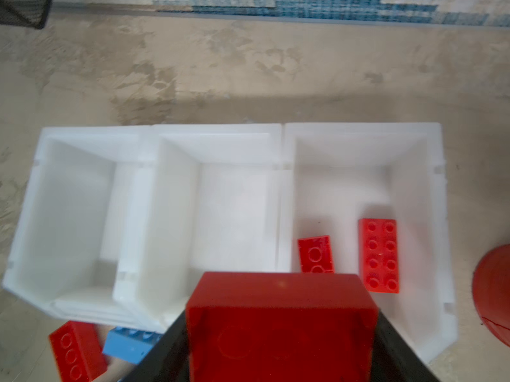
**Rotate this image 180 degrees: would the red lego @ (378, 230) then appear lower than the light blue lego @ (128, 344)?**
yes

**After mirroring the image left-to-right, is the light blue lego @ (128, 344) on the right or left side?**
right

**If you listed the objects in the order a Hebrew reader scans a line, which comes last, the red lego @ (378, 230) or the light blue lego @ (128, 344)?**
the light blue lego

